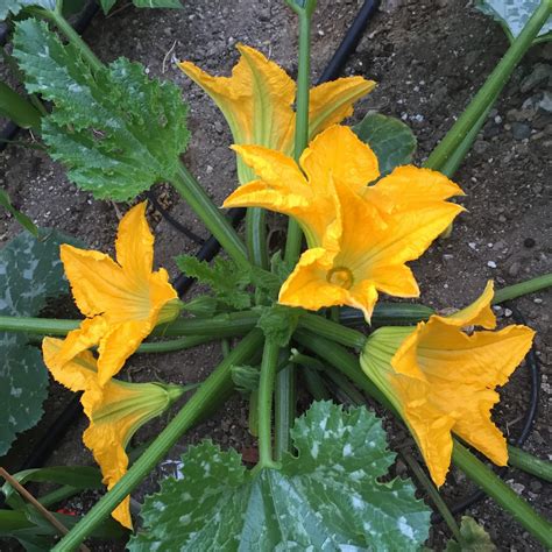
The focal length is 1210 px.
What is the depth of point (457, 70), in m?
1.242
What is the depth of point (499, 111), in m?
1.219
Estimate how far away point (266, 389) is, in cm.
98.9
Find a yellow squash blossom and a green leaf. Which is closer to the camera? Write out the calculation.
Yellow squash blossom: at (349, 218), depth ~ 87.2 cm
Green leaf: at (103, 117), depth ~ 102.7 cm
Depths: 87.2 < 102.7
Closer to the camera: yellow squash blossom
